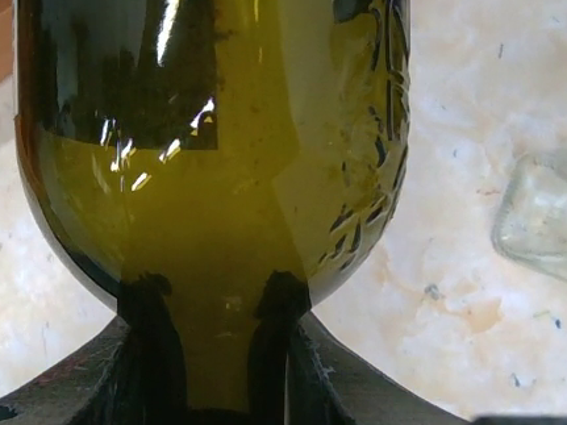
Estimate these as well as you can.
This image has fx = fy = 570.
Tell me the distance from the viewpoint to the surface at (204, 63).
8.3 centimetres
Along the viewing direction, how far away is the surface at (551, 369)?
27.9 centimetres
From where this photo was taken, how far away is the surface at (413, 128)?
27.2 centimetres
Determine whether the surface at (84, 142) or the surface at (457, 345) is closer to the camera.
The surface at (84, 142)
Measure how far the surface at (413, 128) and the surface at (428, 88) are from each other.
2.0 centimetres
